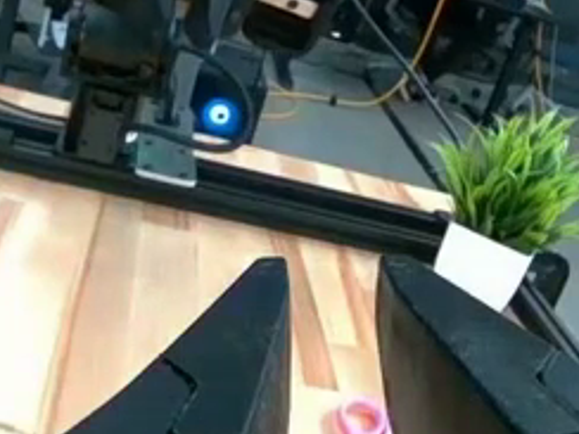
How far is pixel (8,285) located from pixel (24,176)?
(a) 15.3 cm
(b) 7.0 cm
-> (a)
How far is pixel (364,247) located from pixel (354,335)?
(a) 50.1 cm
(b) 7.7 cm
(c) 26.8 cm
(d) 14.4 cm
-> (d)
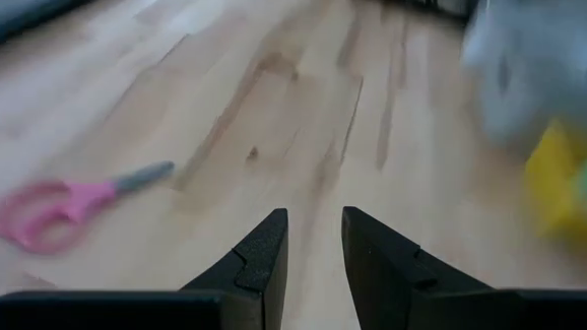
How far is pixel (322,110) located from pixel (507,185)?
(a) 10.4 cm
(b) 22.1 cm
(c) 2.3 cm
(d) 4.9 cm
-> (b)
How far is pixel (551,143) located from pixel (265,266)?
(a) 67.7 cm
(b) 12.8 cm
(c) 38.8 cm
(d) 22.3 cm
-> (c)
